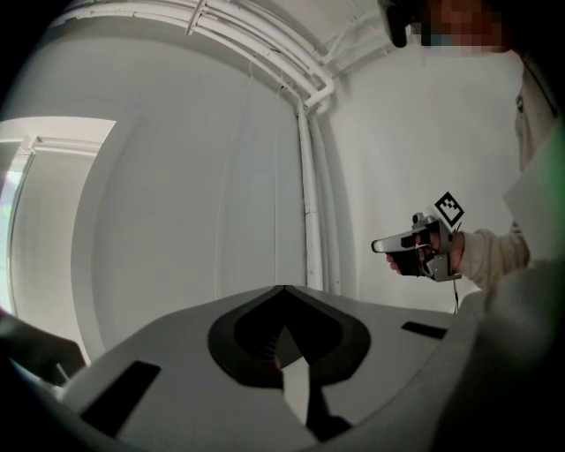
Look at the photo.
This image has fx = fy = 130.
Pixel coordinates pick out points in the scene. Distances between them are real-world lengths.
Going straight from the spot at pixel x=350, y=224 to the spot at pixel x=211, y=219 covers 107.2 cm.
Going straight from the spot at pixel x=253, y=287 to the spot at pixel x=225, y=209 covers 36.6 cm.
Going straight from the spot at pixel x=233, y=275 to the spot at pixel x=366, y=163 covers 135.1 cm.
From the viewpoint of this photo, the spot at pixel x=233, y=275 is 51.2 cm away.
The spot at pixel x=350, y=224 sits 110.9 cm from the camera.
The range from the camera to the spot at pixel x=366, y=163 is 104.7 cm.
